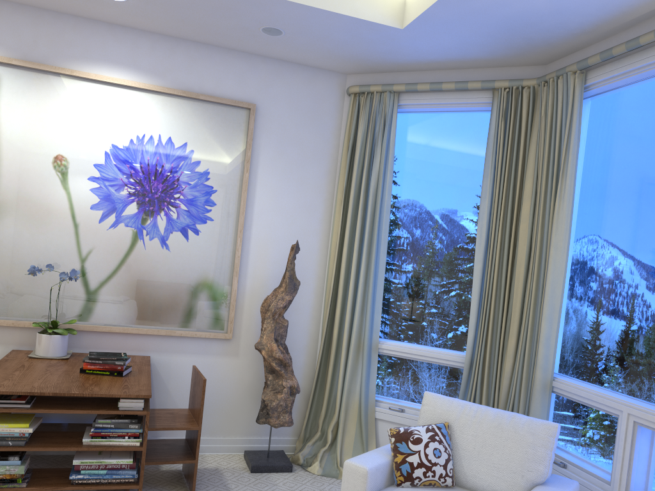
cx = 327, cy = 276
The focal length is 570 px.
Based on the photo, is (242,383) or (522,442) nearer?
(522,442)

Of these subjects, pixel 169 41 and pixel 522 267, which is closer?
pixel 522 267

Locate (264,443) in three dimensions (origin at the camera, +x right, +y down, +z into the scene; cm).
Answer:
(-41, 108, 366)

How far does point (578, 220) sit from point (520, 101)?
0.75 m

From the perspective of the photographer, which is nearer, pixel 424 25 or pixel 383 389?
pixel 424 25

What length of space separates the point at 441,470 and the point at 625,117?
1860mm

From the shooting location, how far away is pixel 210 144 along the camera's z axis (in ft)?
11.3

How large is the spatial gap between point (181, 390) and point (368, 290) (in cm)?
131

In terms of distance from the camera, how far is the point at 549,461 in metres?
2.36

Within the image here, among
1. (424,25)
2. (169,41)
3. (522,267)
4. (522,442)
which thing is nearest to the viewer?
(522,442)

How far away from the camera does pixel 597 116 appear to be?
2863mm

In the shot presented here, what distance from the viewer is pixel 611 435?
2.52 metres

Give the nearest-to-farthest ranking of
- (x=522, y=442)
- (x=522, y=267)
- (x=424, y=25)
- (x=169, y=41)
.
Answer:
(x=522, y=442) < (x=424, y=25) < (x=522, y=267) < (x=169, y=41)

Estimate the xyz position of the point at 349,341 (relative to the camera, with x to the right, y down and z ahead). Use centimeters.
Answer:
(14, 41, 357)

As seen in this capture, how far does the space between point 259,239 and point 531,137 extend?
170 centimetres

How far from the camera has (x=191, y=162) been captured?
3.41 metres

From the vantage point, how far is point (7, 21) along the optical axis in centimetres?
308

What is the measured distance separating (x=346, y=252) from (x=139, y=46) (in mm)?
1719

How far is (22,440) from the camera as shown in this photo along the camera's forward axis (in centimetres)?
241

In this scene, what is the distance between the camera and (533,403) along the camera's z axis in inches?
114

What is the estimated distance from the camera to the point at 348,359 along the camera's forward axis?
11.6ft

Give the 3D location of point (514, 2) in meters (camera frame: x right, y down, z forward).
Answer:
(0.82, -1.20, 2.49)

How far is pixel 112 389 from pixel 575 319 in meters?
2.27
